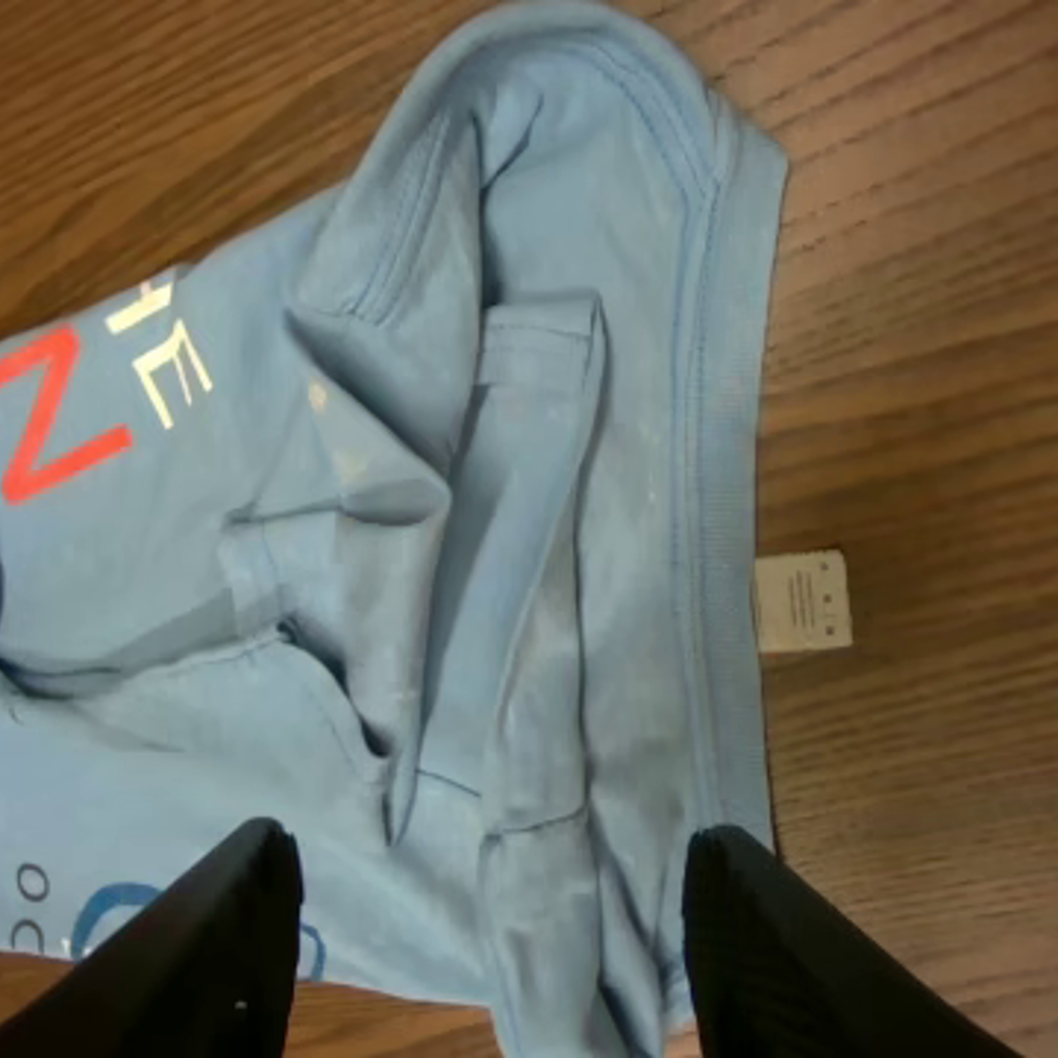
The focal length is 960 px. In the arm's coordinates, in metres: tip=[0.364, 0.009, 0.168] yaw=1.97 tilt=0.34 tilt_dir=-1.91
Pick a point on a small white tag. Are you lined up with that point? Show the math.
Small white tag: at (800, 583)
Spot straight below the gripper: (655, 529)
Error right in the image ≈ 0.039 m
Error up in the image ≈ -0.012 m
Image right, in the arm's axes = (cos(yaw), sin(yaw)) = (cos(1.97), sin(1.97)) = (-0.389, 0.921)
Image up, in the arm's axes = (-sin(yaw), cos(yaw)) = (-0.921, -0.389)
Move = error right * image right + error up * image up = 0.039 * (-0.389, 0.921) + (-0.012) * (-0.921, -0.389) = (-0.004, 0.041) m
New position = tip + move = (0.364, 0.009) + (-0.004, 0.041) = (0.360, 0.050) m
Distance to move = sqrt((-0.004)^2 + 0.041^2) = 0.041 m
Lined up (within 0.02 m)? 0.041 >= 0.02, so no
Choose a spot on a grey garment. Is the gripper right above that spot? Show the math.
Grey garment: at (277, 548)
Spot straight below the gripper: (655, 529)
Error right in the image ≈ -0.107 m
Error up in the image ≈ -0.010 m
Image right, in the arm's axes = (cos(yaw), sin(yaw)) = (cos(1.97), sin(1.97)) = (-0.389, 0.921)
Image up, in the arm's axes = (-sin(yaw), cos(yaw)) = (-0.921, -0.389)
Move = error right * image right + error up * image up = -0.107 * (-0.389, 0.921) + (-0.010) * (-0.921, -0.389) = (0.051, -0.095) m
New position = tip + move = (0.364, 0.009) + (0.051, -0.095) = (0.415, -0.086) m
Distance to move = sqrt(0.051^2 + (-0.095)^2) = 0.108 m
Lined up (within 0.02 m)? 0.108 >= 0.02, so no
